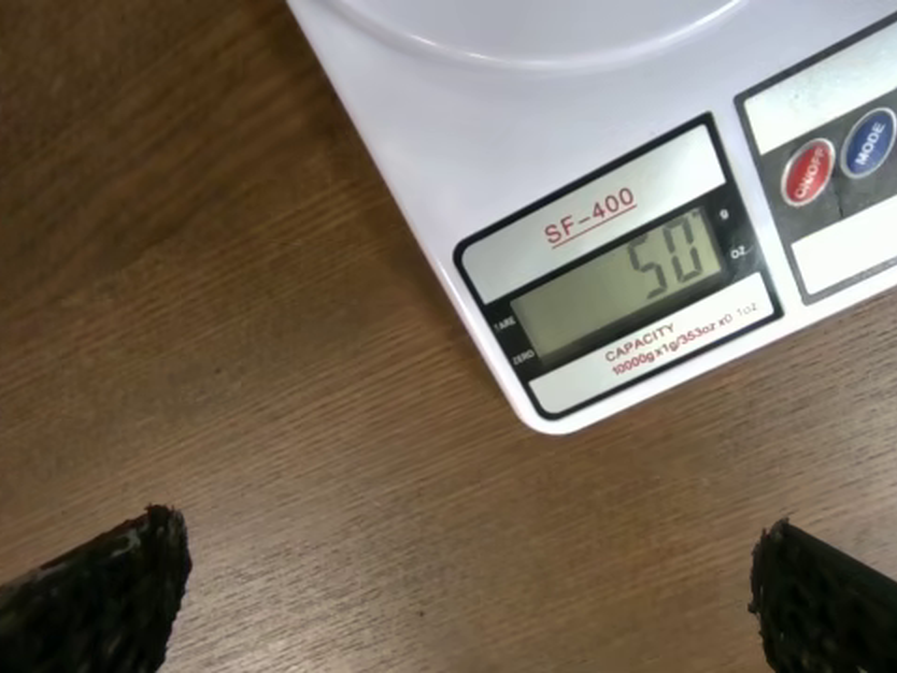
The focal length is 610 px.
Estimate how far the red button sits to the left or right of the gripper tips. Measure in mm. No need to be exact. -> right 78 mm
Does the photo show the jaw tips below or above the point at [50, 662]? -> above
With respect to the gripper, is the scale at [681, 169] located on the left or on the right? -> right
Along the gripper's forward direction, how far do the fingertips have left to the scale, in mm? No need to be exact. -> 75 mm
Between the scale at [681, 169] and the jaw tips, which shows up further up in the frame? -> the scale at [681, 169]
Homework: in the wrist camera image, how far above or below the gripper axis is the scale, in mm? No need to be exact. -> up 45 mm
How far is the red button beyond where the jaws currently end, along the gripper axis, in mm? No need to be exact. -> 75 mm
